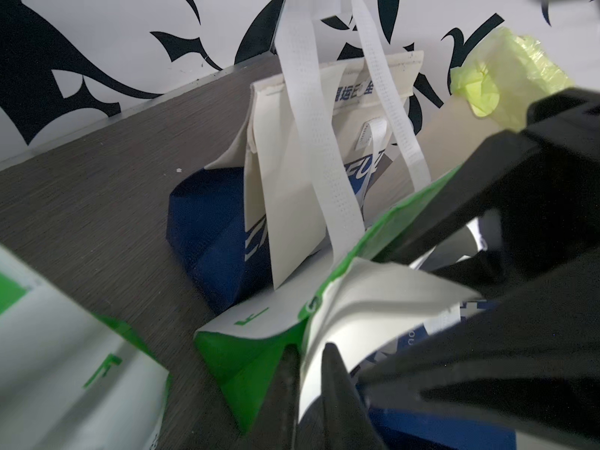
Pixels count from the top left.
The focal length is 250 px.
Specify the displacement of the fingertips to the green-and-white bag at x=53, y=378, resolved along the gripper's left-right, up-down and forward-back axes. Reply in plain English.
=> That's 10 cm left, 1 cm down and 0 cm back.
